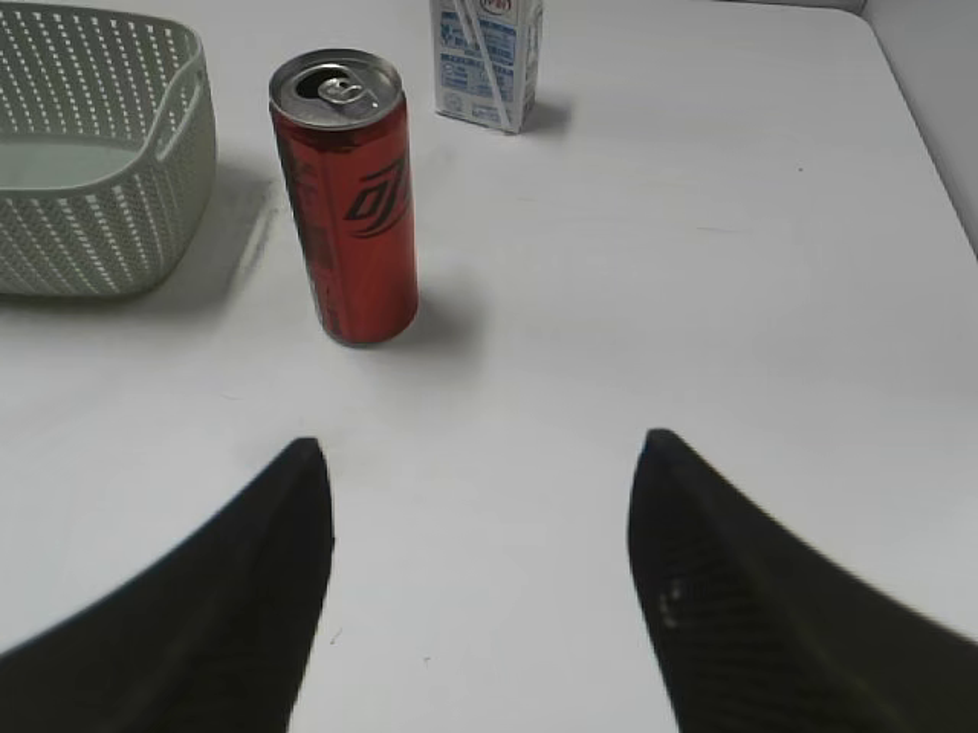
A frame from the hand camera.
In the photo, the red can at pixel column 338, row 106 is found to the left of the gripper.
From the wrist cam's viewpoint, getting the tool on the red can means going up.
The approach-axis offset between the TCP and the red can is 200 mm.
